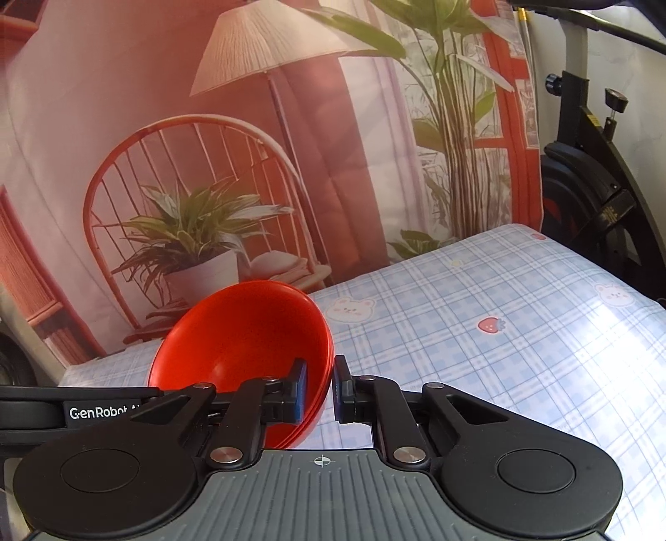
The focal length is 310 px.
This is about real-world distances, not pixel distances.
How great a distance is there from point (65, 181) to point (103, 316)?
11.58 inches

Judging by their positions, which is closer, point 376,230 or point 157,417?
point 157,417

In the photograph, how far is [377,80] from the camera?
0.400 metres

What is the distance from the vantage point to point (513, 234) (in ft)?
1.378

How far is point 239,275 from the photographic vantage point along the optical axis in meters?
0.548

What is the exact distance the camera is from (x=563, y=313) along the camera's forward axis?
26.8cm

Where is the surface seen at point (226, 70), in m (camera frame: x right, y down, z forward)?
(-0.135, -0.322, 0.358)

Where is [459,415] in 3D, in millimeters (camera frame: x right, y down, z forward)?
(35, 31, 68)

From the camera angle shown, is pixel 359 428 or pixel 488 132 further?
pixel 488 132

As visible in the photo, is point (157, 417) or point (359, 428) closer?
point (157, 417)

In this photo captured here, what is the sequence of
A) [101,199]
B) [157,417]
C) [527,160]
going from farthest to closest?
[527,160], [101,199], [157,417]

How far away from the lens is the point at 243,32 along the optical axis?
328 mm

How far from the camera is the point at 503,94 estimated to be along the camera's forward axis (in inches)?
16.53

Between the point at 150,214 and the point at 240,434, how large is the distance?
50.0cm

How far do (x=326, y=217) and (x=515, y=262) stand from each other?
31.6 cm

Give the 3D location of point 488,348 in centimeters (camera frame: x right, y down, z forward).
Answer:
(17.2, 5.8, 27.8)

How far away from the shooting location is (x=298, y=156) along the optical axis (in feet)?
1.498

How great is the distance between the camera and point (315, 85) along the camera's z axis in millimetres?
395

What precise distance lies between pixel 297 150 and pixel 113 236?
35.5 cm

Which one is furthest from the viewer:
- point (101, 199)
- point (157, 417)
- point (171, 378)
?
point (101, 199)

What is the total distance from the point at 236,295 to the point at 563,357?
0.299 m

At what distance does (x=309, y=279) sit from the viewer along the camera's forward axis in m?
0.585

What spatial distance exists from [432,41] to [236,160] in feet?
1.264
